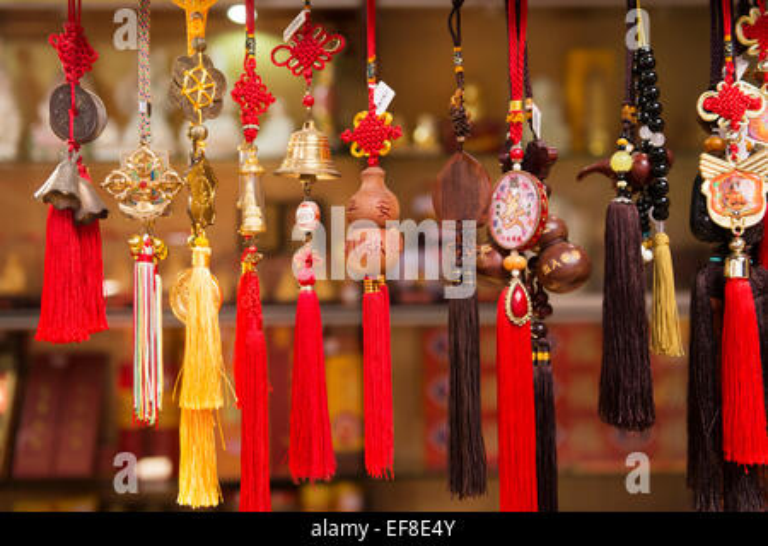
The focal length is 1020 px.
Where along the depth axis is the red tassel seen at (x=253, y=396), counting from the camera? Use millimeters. It's 456 millimeters away.
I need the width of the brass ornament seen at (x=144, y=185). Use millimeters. Maybe 31 millimeters.
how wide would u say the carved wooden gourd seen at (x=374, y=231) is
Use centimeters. That'd be about 2 centimeters.
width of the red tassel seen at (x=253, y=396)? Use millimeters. Approximately 14 millimeters.
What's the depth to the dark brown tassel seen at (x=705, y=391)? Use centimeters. Approximately 46 centimeters.
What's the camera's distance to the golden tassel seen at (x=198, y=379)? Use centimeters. Estimated at 45 centimeters.
